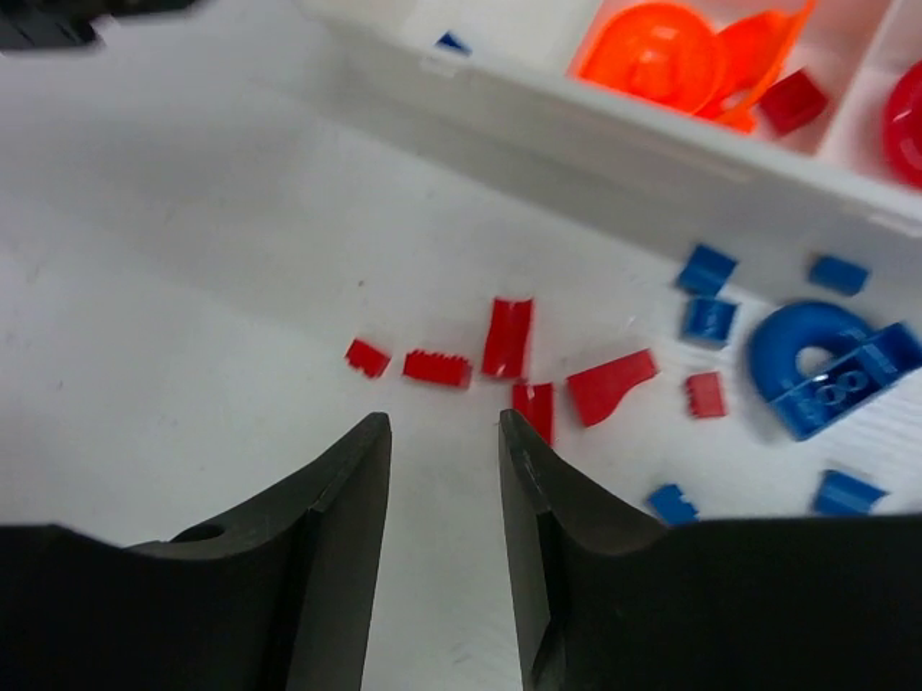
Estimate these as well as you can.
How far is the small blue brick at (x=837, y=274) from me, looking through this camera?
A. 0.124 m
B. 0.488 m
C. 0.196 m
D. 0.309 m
C. 0.196 m
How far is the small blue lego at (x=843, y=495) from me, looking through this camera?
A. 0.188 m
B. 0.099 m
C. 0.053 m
A. 0.188 m
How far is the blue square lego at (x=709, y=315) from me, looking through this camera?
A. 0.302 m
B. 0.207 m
B. 0.207 m
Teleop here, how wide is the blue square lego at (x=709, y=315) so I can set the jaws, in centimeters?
1.6 cm
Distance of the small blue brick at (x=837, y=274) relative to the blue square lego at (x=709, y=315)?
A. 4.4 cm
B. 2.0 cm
A. 4.4 cm
